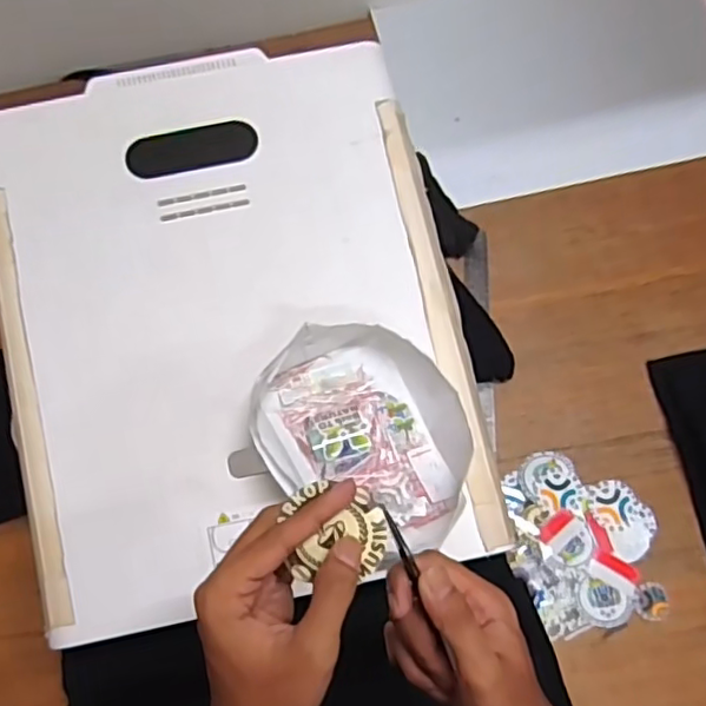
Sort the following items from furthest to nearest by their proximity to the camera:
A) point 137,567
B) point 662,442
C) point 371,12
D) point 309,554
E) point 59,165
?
point 371,12 > point 662,442 > point 59,165 > point 137,567 > point 309,554

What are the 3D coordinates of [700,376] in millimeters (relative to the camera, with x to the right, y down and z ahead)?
(353, 34, 747)

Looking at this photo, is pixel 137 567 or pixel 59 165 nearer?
pixel 137 567

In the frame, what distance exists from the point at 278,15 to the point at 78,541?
763mm

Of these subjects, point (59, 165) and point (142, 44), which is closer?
point (59, 165)

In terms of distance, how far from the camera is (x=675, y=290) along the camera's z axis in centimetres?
86.0

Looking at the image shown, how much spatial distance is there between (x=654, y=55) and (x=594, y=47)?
0.073m

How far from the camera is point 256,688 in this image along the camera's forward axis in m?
0.318

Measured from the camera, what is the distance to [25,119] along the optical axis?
2.276 ft

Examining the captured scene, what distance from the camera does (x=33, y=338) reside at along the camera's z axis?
611 millimetres

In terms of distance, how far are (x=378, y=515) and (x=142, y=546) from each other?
0.284 metres

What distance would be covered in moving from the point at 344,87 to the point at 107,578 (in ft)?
1.647

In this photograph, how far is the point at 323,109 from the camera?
711mm

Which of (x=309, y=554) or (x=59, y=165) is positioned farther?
(x=59, y=165)

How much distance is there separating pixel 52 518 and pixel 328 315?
0.298 m

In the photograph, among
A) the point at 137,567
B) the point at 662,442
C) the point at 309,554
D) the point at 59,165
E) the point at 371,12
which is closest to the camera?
the point at 309,554

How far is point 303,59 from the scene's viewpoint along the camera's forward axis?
28.84 inches

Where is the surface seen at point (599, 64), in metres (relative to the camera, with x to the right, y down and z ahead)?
(0.304, -0.345, 0.993)

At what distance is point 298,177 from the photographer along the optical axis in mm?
684

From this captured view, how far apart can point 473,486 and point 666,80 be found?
651mm

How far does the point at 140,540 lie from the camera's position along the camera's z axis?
55.6 cm

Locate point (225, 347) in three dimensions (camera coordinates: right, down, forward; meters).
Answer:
(-0.115, 0.000, 0.620)

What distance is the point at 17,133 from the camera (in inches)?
27.00
